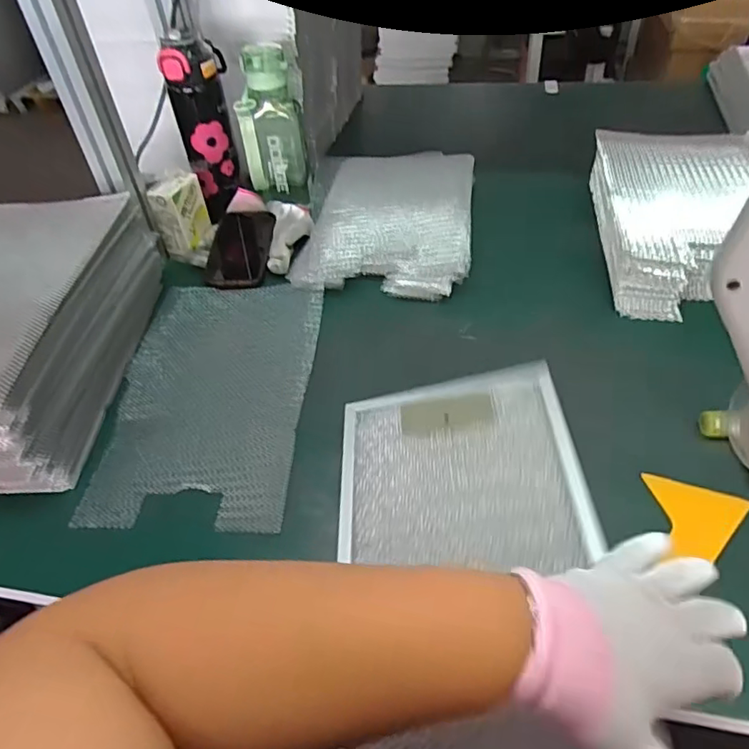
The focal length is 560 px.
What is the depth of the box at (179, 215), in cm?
79.1
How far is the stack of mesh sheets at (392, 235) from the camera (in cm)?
80.0
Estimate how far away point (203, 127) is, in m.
0.78
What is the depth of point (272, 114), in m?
0.79
